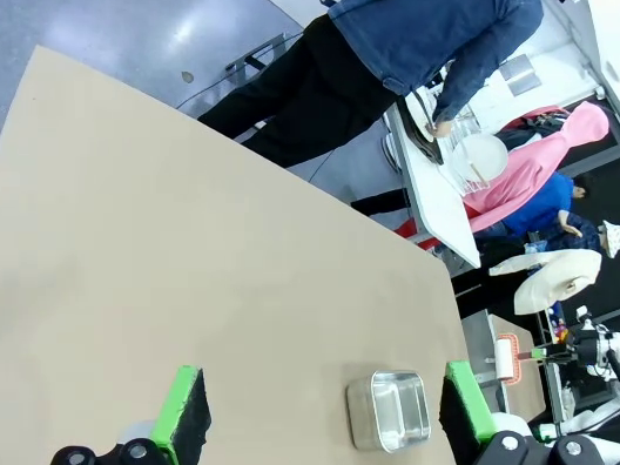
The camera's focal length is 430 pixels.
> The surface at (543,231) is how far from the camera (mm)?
2919 mm.
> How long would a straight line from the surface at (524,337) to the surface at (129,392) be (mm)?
2573 mm.
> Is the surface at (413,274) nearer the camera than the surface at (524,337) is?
Yes.
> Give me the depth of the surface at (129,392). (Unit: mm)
358 mm.
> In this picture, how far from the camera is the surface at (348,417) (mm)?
603 mm.
